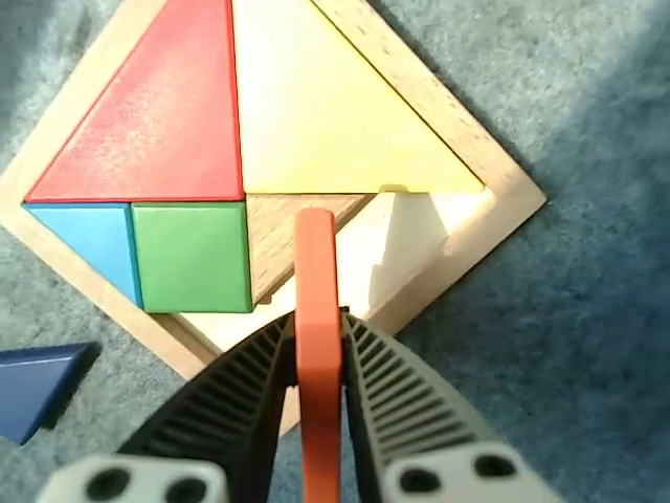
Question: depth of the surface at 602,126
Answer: 13.2cm

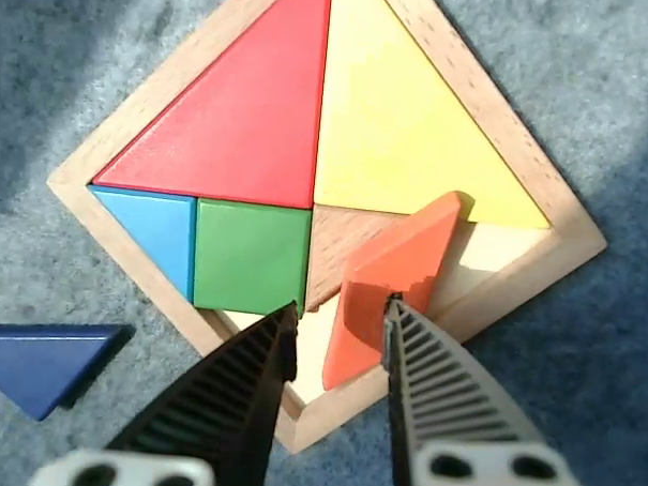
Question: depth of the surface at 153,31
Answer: 14.5cm

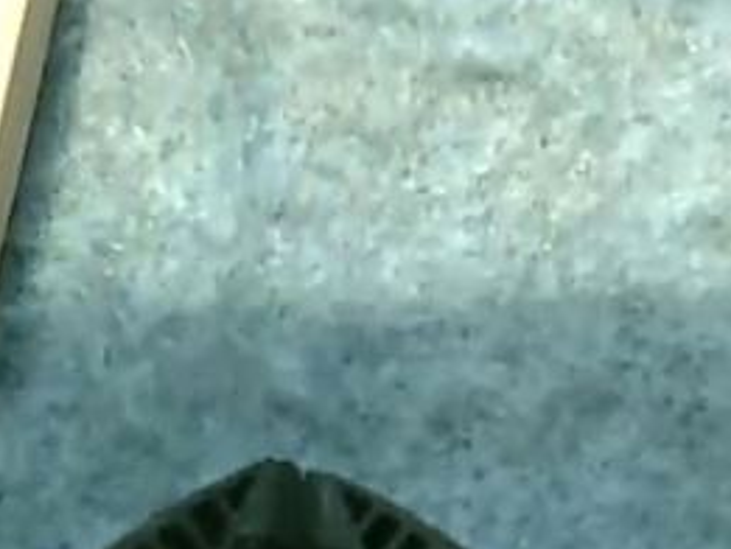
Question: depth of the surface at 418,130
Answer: 14.6cm

